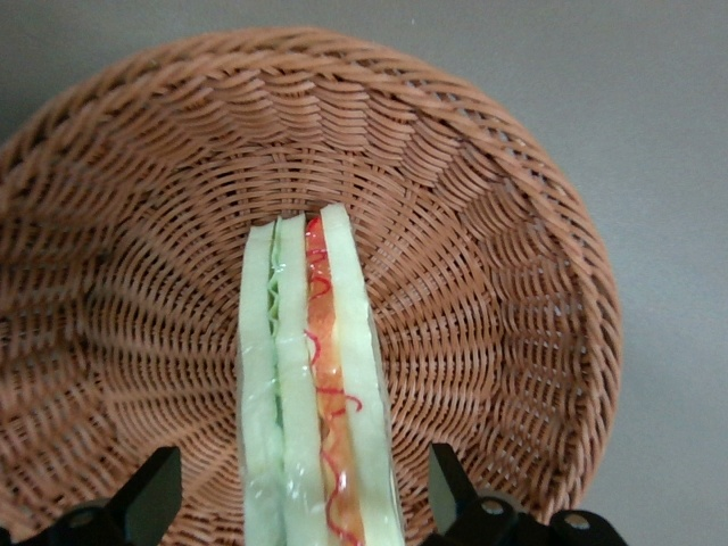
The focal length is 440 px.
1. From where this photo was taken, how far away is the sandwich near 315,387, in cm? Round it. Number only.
15
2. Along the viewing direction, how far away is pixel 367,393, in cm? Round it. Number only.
15
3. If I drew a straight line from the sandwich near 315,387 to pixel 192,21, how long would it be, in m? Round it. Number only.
0.18
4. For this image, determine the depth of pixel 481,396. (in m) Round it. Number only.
0.24
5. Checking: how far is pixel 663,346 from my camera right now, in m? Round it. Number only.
0.26
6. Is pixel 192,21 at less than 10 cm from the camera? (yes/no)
no
